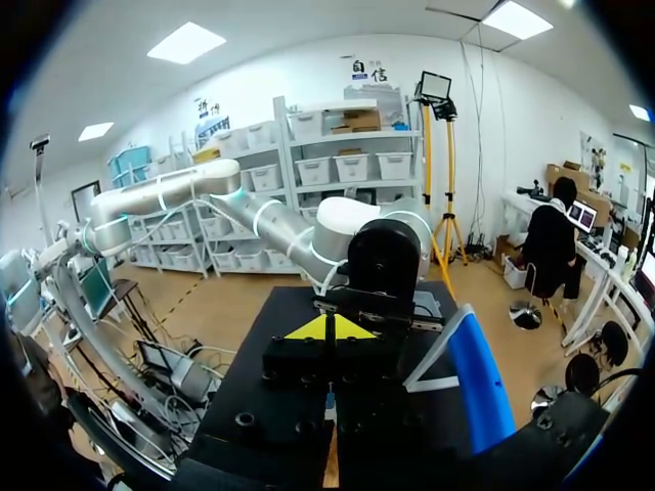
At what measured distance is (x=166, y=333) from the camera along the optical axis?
1454 millimetres

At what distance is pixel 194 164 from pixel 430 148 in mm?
2299

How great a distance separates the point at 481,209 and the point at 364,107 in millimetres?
1760

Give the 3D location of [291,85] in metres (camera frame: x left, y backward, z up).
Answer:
(0.443, -1.892, 1.672)

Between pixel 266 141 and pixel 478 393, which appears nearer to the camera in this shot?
pixel 478 393

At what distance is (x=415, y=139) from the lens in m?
1.774

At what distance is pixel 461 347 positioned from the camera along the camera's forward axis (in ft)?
0.835

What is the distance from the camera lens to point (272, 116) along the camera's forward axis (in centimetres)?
205.4

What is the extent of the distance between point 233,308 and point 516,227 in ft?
10.940

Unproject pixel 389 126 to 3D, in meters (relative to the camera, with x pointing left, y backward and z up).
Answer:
(-0.584, -1.930, 1.144)

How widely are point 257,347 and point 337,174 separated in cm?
157.5

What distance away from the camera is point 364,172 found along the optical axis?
1.721 m

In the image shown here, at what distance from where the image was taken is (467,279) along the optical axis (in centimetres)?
185.5

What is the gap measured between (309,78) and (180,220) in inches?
88.42

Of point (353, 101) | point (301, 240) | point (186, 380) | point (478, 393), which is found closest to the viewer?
point (478, 393)

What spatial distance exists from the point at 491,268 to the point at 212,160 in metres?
3.208

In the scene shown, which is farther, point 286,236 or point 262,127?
point 262,127

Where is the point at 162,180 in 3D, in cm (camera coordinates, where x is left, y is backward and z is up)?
(45.3, -43.0, 15.6)

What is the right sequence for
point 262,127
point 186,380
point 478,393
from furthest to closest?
point 262,127 > point 186,380 > point 478,393

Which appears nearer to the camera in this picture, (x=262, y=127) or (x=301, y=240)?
(x=301, y=240)

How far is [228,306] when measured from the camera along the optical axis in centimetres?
189.0

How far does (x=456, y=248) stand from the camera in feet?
7.459

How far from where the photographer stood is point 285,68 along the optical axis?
1.806 m
